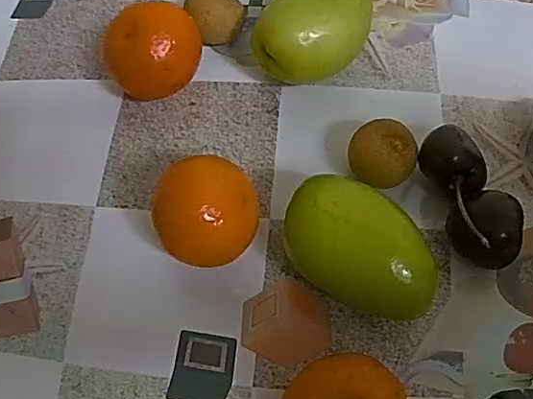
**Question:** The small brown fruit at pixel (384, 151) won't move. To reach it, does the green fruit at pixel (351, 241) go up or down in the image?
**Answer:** up

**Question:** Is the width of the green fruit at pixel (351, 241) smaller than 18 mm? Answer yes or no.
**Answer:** No

